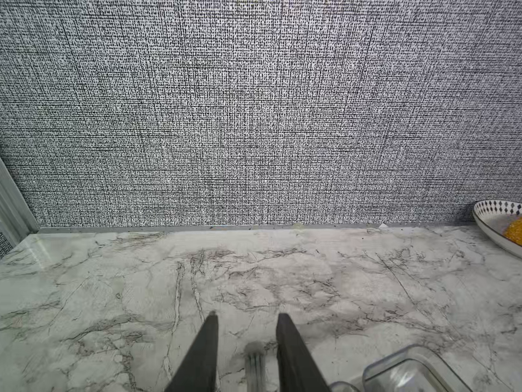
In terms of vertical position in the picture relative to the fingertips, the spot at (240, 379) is further down.
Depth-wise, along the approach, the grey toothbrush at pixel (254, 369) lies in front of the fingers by 3.4 inches.
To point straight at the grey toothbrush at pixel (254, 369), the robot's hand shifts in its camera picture down.
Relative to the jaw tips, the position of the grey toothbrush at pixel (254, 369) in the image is lower.
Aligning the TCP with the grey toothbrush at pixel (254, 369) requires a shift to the right.
